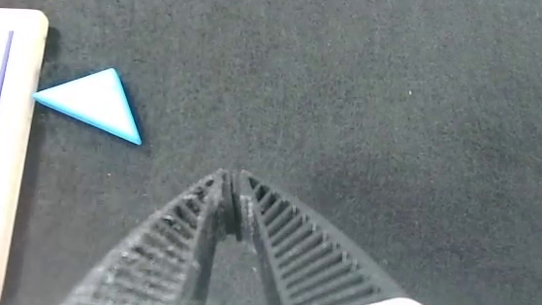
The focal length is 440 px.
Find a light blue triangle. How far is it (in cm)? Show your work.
Location: (93, 103)
Opposite edges: (86, 122), (108, 69)
Apparent span = √((108 - 86)² + (122 - 69)²) = 57 px
Physical span ≈ 2.4 cm
Depth = focal length × physical span / apparent span = 440 × 2.4 / 57 = 18.5 cm
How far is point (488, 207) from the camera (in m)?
0.184
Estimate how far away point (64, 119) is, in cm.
18.4
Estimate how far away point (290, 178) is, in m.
0.182
